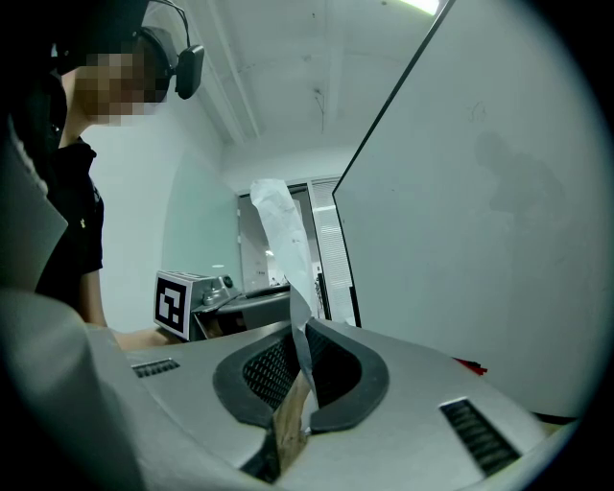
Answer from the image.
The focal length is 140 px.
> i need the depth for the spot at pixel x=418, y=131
About 251 mm from the camera.
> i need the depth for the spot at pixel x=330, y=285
About 1379 mm from the camera.
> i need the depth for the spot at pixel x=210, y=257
About 1049 mm from the camera.
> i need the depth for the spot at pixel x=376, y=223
About 492 mm from the camera.
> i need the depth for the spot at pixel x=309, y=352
About 86 mm from the camera.
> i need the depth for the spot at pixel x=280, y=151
About 1699 mm from the camera.
